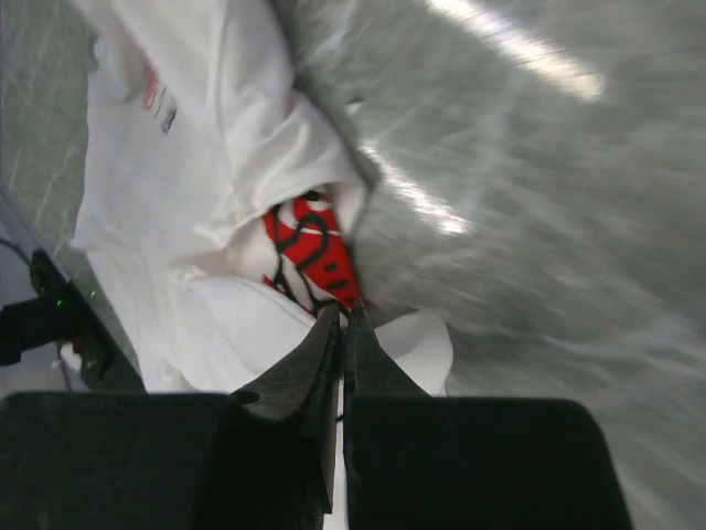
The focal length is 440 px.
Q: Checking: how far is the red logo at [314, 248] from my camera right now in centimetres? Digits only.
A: 28.1
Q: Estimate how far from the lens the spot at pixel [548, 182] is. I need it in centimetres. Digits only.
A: 20.7
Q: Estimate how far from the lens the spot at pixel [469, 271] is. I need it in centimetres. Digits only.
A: 24.1
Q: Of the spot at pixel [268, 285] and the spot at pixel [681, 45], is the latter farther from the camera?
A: no
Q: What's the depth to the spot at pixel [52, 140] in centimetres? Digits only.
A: 50.4
